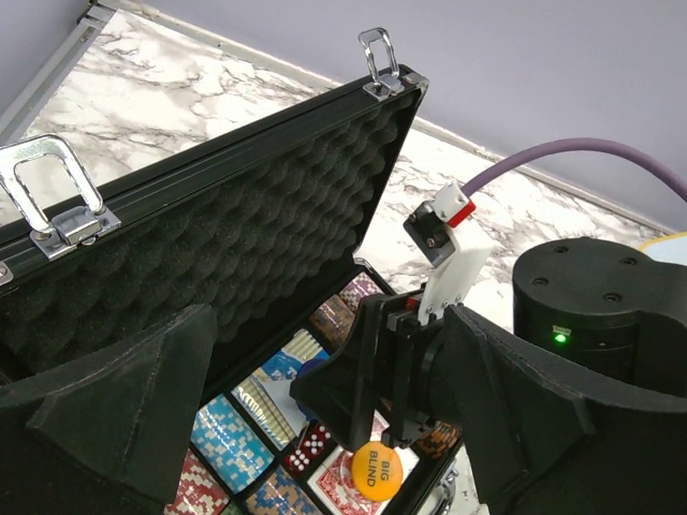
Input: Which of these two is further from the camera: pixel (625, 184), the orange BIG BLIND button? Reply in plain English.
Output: As for pixel (625, 184) and the orange BIG BLIND button, the farther away is pixel (625, 184).
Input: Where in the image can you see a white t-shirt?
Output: I can't answer that: there isn't a white t-shirt in the photo.
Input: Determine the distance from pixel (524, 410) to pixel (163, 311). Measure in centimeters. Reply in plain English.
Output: Going straight from pixel (524, 410) to pixel (163, 311) covers 22.9 centimetres.
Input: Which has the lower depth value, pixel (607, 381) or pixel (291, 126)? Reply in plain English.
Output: Comparing pixel (607, 381) and pixel (291, 126), the smaller distance from the camera belongs to pixel (607, 381).
